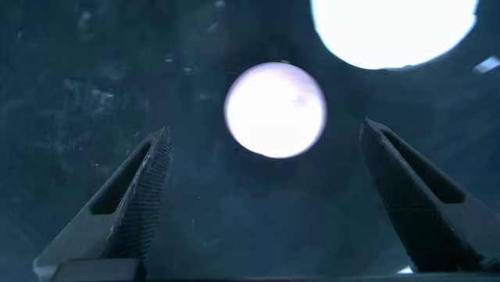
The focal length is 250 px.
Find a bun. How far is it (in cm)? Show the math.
Pixel: (275, 110)
Opposite edges: (231, 86), (320, 133)
Size in the image = √((320 − 231)² + (133 − 86)²) = 101 px
Real size ≈ 7.2 cm
Depth = focal length × real size ÷ size in the image = 250 × 7.2 ÷ 101 = 17.8 cm
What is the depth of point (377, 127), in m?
0.11
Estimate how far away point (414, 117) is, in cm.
23.0
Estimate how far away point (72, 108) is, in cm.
18.1
